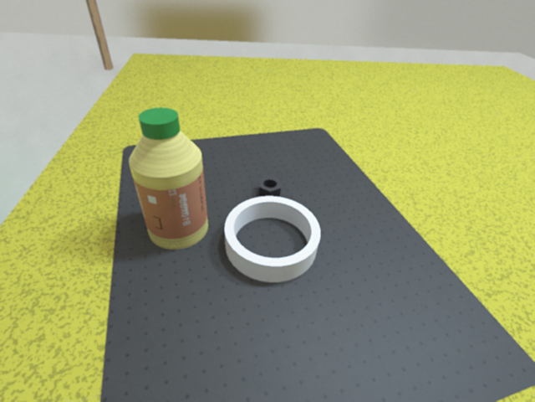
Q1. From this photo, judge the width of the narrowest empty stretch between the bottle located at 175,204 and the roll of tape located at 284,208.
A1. 2 cm

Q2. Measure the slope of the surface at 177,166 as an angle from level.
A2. 55°

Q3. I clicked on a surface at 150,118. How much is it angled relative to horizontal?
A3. 0°

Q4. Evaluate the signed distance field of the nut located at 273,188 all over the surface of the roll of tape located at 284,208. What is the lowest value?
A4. 2 cm

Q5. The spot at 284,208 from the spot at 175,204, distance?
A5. 12 cm

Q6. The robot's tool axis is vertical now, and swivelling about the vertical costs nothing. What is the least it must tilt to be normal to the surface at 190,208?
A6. 90°

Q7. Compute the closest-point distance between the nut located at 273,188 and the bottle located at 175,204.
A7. 7 cm

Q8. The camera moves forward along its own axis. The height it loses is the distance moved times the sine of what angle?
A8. 41°

